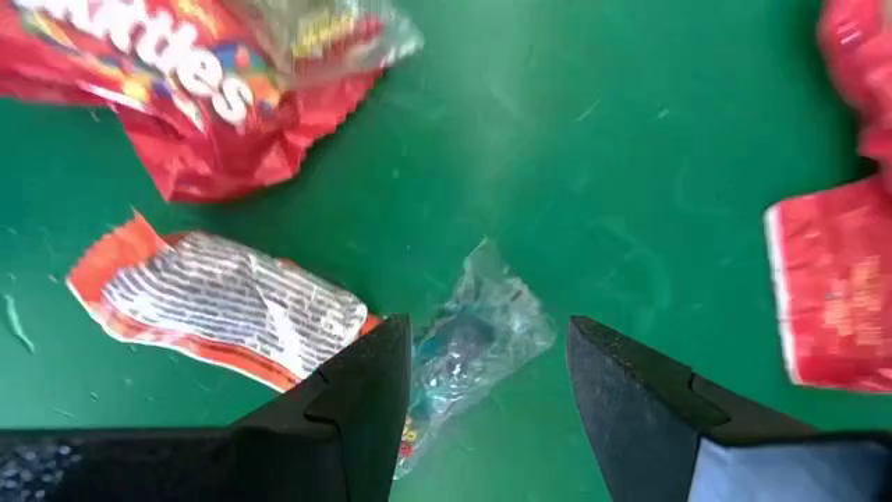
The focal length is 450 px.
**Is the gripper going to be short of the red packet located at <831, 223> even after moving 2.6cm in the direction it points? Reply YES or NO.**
YES

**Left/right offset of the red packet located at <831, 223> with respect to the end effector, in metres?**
right 0.116m

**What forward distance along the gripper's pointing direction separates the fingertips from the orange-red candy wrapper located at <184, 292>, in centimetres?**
0.8cm

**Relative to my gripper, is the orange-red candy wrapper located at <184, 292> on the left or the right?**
left

